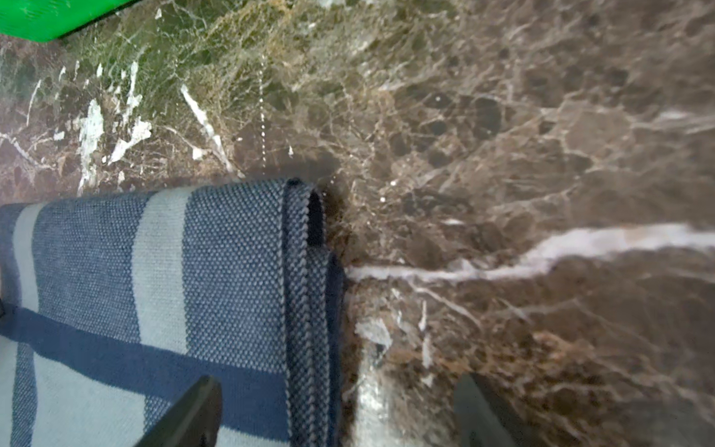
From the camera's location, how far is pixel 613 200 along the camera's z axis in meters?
0.10

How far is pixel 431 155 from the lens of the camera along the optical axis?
12.0 centimetres

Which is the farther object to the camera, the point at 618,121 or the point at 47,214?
the point at 47,214

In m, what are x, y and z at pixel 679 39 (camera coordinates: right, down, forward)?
(0.088, -0.047, 0.093)

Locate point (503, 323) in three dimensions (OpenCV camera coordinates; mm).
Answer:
(46, 29, 109)

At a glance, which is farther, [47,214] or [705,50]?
[47,214]

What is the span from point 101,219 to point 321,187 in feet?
0.40

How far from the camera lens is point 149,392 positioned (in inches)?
5.76

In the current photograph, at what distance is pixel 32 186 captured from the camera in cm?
26.0

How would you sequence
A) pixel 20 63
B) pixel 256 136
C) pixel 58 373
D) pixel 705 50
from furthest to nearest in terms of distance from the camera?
1. pixel 20 63
2. pixel 58 373
3. pixel 256 136
4. pixel 705 50

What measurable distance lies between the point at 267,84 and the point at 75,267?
0.466 ft

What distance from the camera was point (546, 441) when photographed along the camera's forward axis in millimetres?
103

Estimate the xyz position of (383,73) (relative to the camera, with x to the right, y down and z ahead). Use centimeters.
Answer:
(1.0, -5.6, 12.9)

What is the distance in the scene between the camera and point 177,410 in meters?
0.08

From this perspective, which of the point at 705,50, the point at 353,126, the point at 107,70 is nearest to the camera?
the point at 705,50

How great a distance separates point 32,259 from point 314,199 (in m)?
0.21

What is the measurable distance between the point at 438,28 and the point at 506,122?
0.04 m

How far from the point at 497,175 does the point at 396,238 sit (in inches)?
1.57

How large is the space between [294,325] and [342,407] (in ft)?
0.13

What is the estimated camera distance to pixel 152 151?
191 mm

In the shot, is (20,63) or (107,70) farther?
(20,63)

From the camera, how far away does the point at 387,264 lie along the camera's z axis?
0.12m

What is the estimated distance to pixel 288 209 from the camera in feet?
0.38
